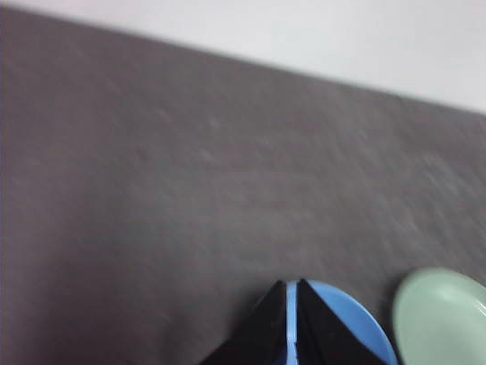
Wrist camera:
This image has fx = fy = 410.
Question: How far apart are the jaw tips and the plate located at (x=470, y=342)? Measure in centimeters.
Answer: 43.1 centimeters

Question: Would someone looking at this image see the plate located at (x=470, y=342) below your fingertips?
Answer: yes

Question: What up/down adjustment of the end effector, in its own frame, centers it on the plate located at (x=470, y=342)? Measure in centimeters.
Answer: 25.6 centimeters down

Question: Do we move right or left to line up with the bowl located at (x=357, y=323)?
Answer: right

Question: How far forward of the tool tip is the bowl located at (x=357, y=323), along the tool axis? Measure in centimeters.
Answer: 21.2 centimeters

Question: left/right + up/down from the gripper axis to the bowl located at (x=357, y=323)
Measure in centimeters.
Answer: 6.0 centimeters right; 17.8 centimeters down

